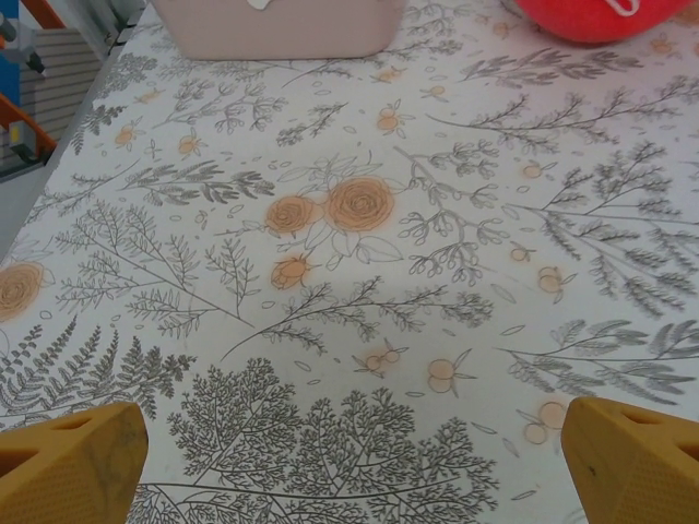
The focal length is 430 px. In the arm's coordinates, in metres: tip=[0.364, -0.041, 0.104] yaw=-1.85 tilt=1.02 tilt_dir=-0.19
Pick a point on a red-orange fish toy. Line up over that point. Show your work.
Red-orange fish toy: pixel (612, 16)
Going straight down, the gripper lands at: (391, 474)
Error right in the picture ≈ 0.142 m
Error up in the picture ≈ 0.223 m
Picture right, in the arm's axes = (cos(yaw), sin(yaw)) = (cos(-1.85), sin(-1.85)) = (-0.276, -0.961)
Picture up, in the arm's axes = (-sin(yaw), cos(yaw)) = (0.961, -0.276)
Move = error right * picture right + error up * picture up = 0.142 * (-0.276, -0.961) + 0.223 * (0.961, -0.276) = (0.175, -0.198) m
New position = tip + move = (0.364, -0.041) + (0.175, -0.198) = (0.539, -0.239) m
Length of the move = sqrt(0.175^2 + (-0.198)^2) = 0.264 m
Lined up before moving (within 0.02 m)? 0.264 >= 0.02, so no
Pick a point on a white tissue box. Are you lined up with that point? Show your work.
White tissue box: pixel (279, 26)
Going straight down, the gripper lands at: (391, 474)
Error right in the picture ≈ -0.058 m
Error up in the picture ≈ 0.281 m
Picture right, in the arm's axes = (cos(yaw), sin(yaw)) = (cos(-1.85), sin(-1.85)) = (-0.276, -0.961)
Picture up, in the arm's axes = (-sin(yaw), cos(yaw)) = (0.961, -0.276)
Move = error right * picture right + error up * picture up = -0.058 * (-0.276, -0.961) + 0.281 * (0.961, -0.276) = (0.286, -0.022) m
New position = tip + move = (0.364, -0.041) + (0.286, -0.022) = (0.650, -0.063) m
Length of the move = sqrt(0.286^2 + (-0.022)^2) = 0.287 m
Lined up (within 0.02 m)? 0.287 >= 0.02, so no
